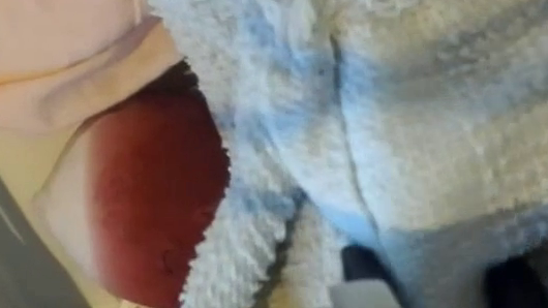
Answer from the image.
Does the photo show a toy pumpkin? No.
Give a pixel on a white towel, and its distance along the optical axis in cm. (487,116), 12.2cm
